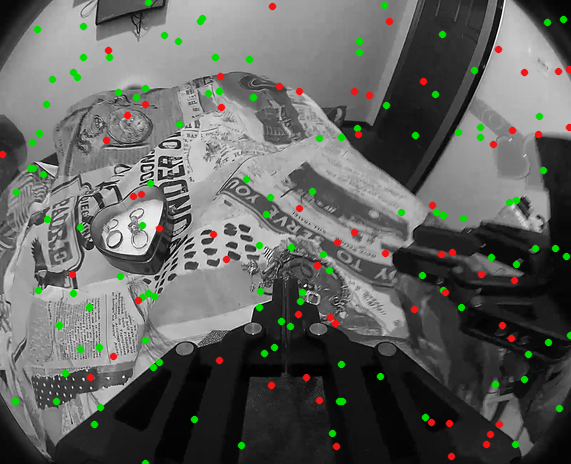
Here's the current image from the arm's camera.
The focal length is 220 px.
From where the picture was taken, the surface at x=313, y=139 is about 40 cm away.
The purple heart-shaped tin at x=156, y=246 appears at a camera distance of 18 cm.
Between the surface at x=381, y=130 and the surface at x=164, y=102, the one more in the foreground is the surface at x=164, y=102.
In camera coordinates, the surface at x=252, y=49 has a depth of 102 cm.
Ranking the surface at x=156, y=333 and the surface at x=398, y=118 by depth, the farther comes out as the surface at x=398, y=118.
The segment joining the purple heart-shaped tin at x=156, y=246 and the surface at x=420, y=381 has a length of 22 cm.
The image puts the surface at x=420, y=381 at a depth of 5 cm.
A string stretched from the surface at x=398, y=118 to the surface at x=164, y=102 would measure 189 cm.
